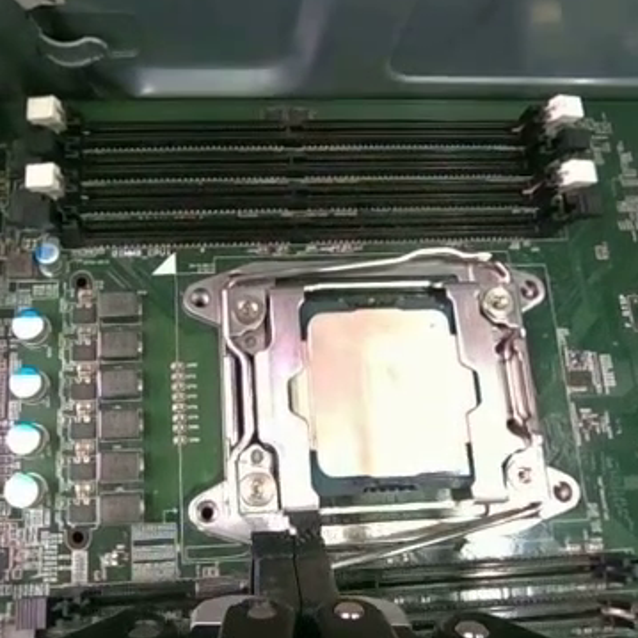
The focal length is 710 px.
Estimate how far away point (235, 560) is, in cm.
17.5
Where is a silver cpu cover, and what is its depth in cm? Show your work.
Location: (374, 372)
Edges: (365, 261), (387, 539)
Apparent size = sqrt((387 - 365)**2 + (539 - 261)**2) = 279 px
Real size ~ 7.4 cm
Distance from the camera = focal length * real size / apparent size = 710 * 7.4 / 279 = 18.8 cm
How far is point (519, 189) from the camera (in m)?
0.21
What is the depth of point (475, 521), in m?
0.18
